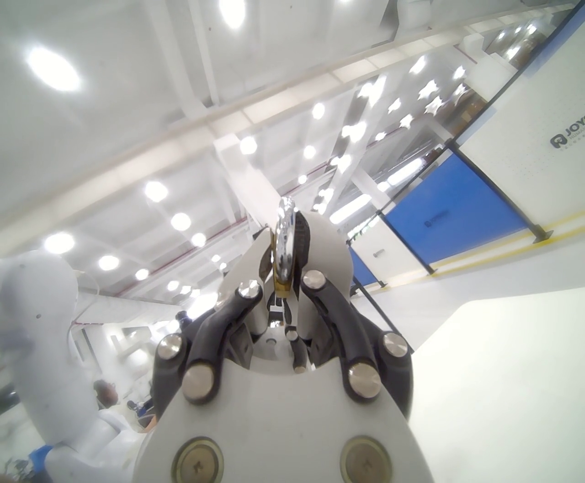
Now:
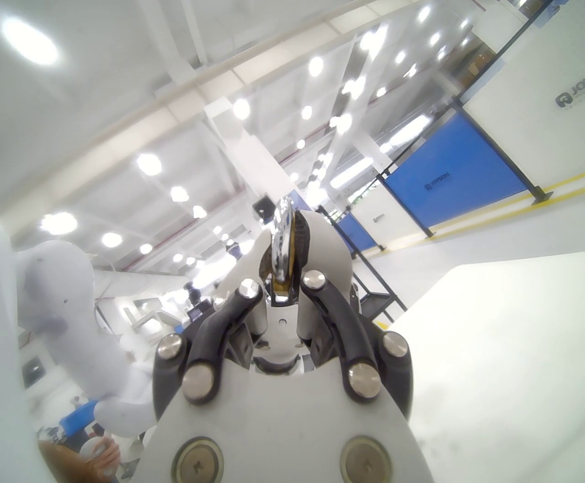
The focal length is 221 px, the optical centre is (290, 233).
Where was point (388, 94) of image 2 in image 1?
[386, 138]
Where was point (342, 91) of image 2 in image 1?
[342, 134]
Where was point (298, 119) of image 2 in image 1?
[301, 157]
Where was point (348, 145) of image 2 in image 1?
[348, 182]
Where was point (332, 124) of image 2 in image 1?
[332, 163]
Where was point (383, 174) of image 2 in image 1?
[382, 210]
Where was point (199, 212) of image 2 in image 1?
[199, 240]
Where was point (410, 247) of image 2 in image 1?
[411, 283]
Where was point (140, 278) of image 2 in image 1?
[132, 304]
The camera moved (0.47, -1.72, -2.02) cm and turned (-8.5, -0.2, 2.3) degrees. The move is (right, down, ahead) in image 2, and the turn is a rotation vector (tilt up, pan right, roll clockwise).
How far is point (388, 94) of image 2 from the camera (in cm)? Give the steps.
Match in image 1: (386, 138)
Lens distortion: small
With the camera's turn undone = (386, 138) rotated by (8.5, 0.2, -2.3) degrees = (390, 92)
Shift in x = 390 - 388 = 2 px, too small to triangulate
Depth by eye: about 593.1 cm
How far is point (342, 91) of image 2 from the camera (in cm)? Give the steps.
Match in image 1: (342, 134)
Lens distortion: small
With the camera's turn undone = (342, 134) rotated by (8.5, 0.2, -2.3) degrees = (342, 89)
Shift in y = 89 - 91 = -2 px, too small to triangulate
Depth by eye: about 545.2 cm
